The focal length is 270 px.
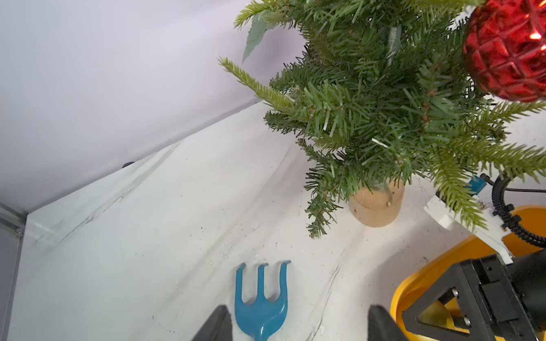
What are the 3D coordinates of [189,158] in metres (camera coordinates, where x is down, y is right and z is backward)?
(-0.022, -0.160, -0.562)

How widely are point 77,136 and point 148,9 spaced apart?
0.263m

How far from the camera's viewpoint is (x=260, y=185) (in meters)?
0.482

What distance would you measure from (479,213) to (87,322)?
50.0cm

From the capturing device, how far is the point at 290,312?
0.354m

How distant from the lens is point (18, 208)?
598 mm

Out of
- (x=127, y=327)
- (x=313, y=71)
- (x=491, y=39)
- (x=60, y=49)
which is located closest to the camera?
(x=491, y=39)

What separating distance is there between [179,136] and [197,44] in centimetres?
19.1

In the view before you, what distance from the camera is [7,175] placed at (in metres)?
0.557

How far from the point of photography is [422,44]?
0.217m

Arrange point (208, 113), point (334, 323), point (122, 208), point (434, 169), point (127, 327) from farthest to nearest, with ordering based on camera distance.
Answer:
point (208, 113) > point (122, 208) > point (127, 327) > point (334, 323) > point (434, 169)

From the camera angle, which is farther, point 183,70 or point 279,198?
point 183,70

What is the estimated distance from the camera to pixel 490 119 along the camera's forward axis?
177 millimetres

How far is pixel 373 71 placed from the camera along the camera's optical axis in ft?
0.763

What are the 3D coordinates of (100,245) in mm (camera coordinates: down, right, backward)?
(116, -281, -493)

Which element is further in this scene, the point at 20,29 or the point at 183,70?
the point at 183,70

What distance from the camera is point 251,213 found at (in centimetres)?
45.5

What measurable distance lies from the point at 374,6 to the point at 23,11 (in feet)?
1.610

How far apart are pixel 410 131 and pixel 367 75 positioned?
0.083 meters

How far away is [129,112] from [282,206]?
1.158 ft

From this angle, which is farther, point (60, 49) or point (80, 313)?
point (60, 49)

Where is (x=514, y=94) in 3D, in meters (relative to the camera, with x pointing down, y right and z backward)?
(-0.035, 0.119, -0.121)

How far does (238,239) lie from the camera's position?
1.423 ft
